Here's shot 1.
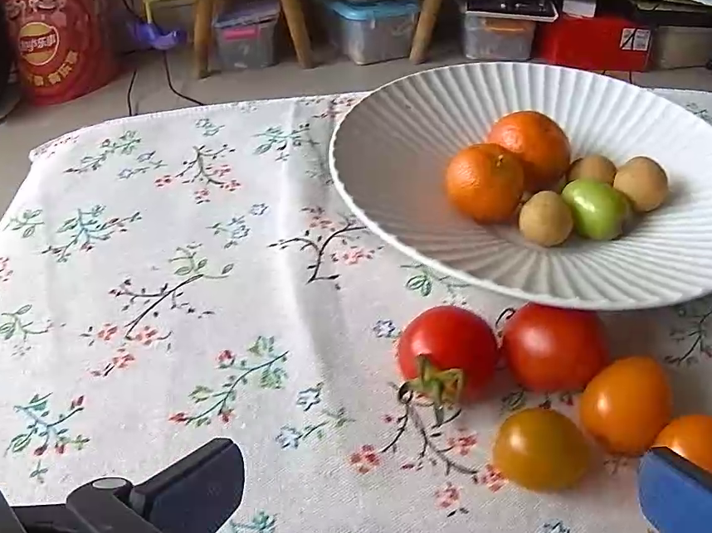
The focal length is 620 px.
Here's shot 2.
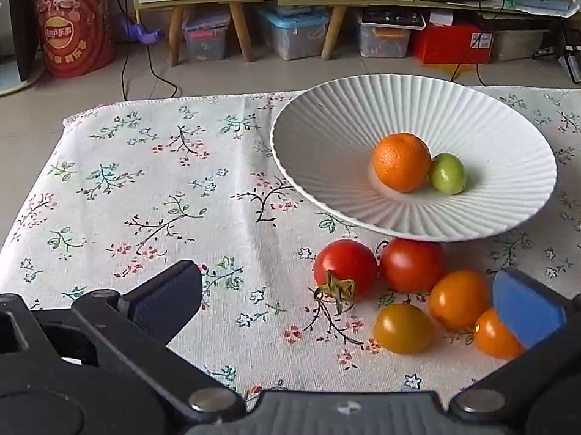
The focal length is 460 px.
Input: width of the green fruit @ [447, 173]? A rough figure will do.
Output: Approximately 3 cm
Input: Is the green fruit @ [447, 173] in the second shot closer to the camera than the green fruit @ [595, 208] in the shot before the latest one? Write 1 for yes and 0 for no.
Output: 0
